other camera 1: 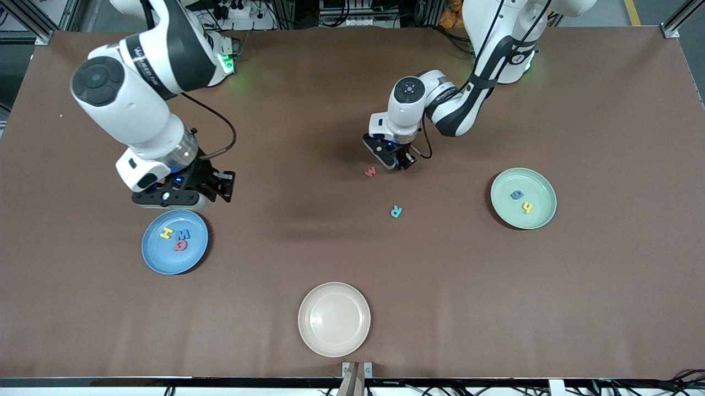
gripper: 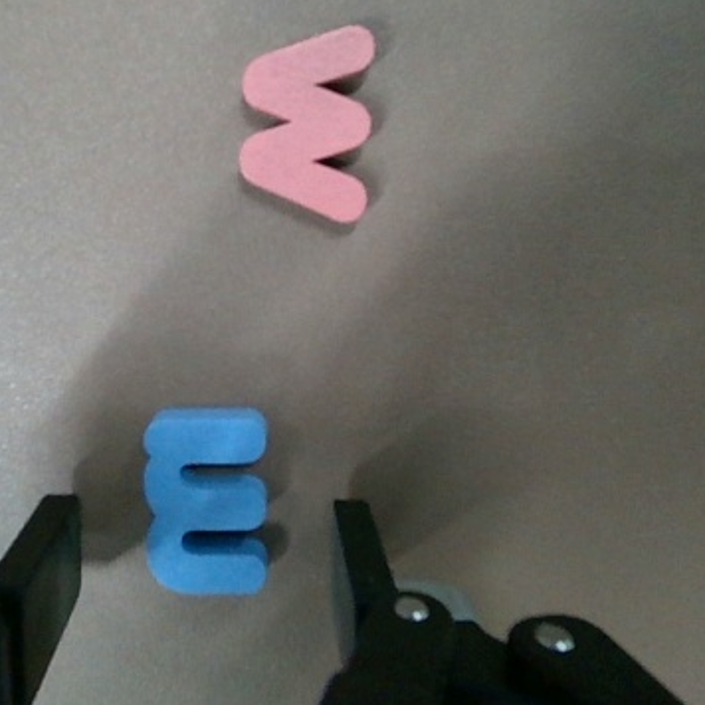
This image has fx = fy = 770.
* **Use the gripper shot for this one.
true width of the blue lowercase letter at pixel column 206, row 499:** 0.024 m.
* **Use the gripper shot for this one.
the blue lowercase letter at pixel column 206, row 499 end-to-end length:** 0.038 m.
